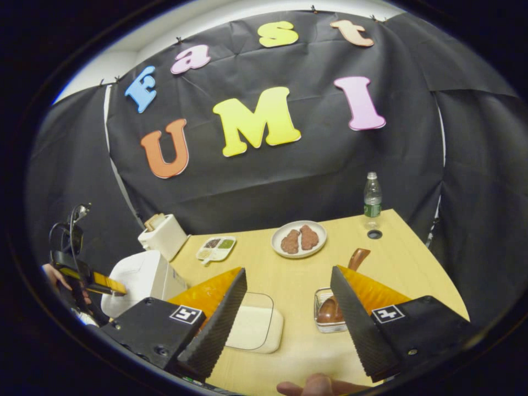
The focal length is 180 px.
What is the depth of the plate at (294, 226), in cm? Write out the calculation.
Actual span ~ 20.4 cm
Edges: (271, 239), (326, 239)
Span in the image = 326 - 271 = 55 px
Depth = focal length * actual span / span in the image = 180 * 20.4 / 55 = 66.8 cm
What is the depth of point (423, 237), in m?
0.842
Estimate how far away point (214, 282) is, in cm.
10.9
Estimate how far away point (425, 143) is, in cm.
65.1
